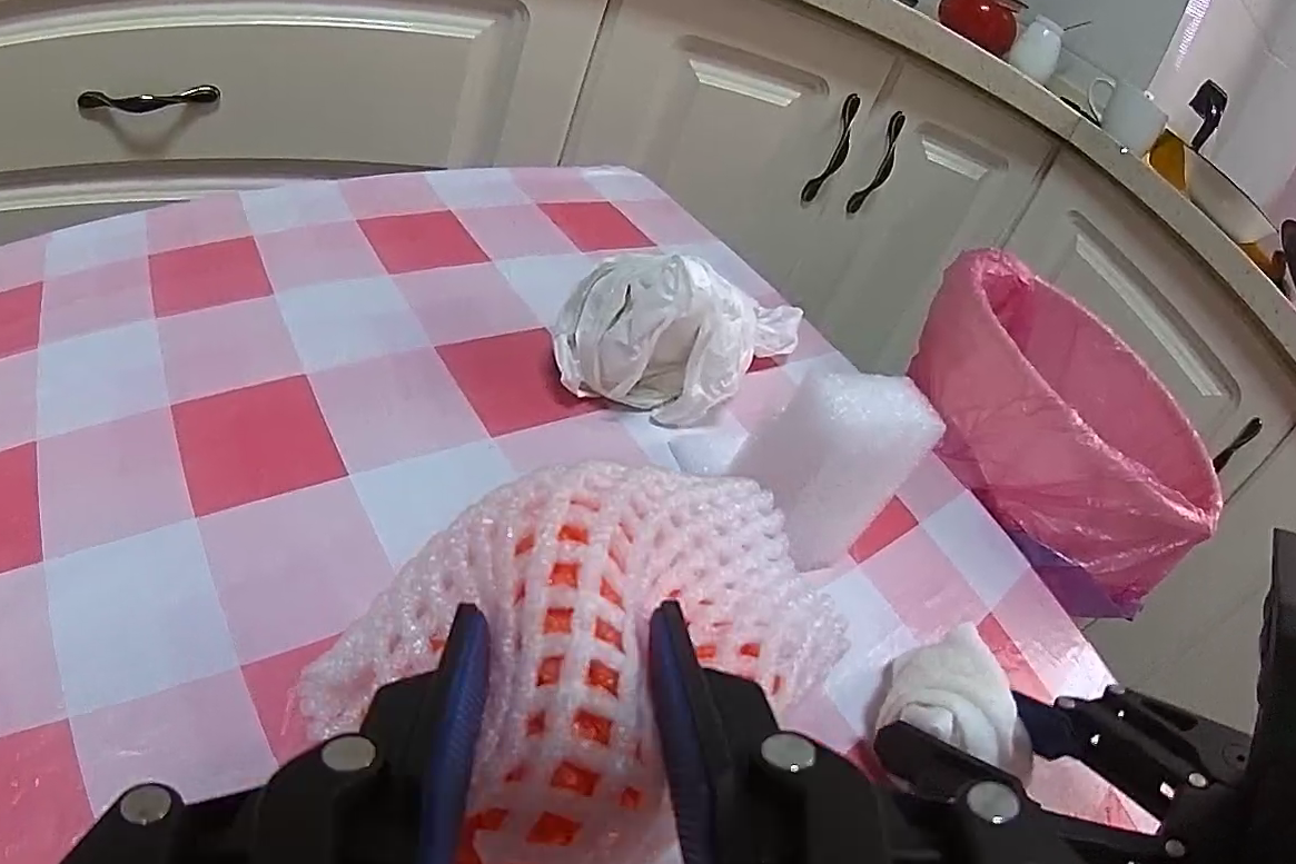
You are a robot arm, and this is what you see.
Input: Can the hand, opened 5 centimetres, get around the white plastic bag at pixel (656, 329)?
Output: no
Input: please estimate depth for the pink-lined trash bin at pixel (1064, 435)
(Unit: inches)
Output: 11.0 inches
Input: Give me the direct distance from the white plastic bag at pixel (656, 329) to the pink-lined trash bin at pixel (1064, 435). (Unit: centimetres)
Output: 22.0 centimetres
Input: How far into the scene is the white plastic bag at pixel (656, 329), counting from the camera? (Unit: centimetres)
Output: 25.0 centimetres
